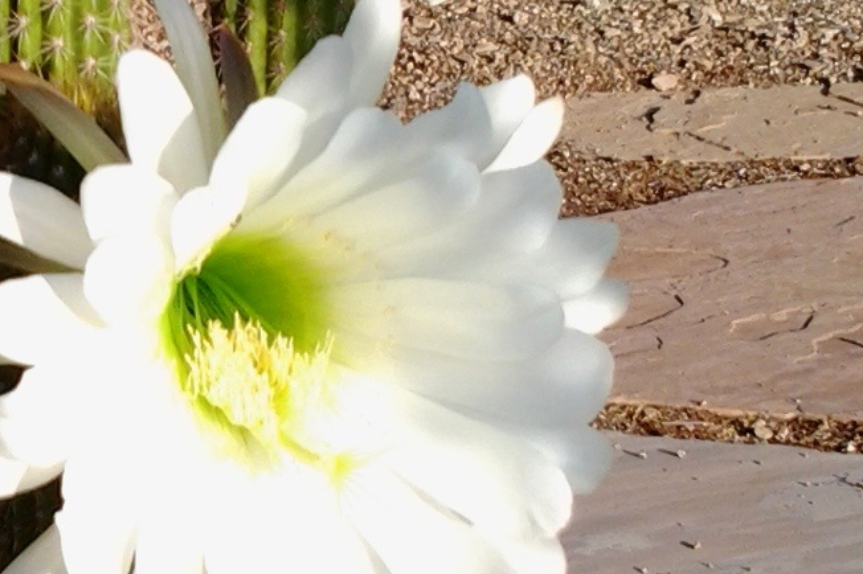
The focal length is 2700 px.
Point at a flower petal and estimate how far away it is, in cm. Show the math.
Pixel: (515, 382)
Edges: (393, 377), (609, 384)
Size in the image = √((609 - 393)² + (384 - 377)²) = 216 px
True size ≈ 5.1 cm
Depth = focal length × true size / size in the image = 2700 × 5.1 / 216 = 63.7 cm
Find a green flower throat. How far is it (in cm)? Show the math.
Pixel: (252, 335)
Edges: (244, 234), (258, 442)
Size in the image = √((258 - 244)² + (442 - 234)²) = 208 px
True size ≈ 4.9 cm
Depth = focal length × true size / size in the image = 2700 × 4.9 / 208 = 63.6 cm
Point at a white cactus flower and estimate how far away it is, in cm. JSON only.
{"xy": [287, 364], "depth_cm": 63.9}
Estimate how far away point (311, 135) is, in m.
0.637
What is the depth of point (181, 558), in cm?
62.8
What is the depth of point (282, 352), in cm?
64.0
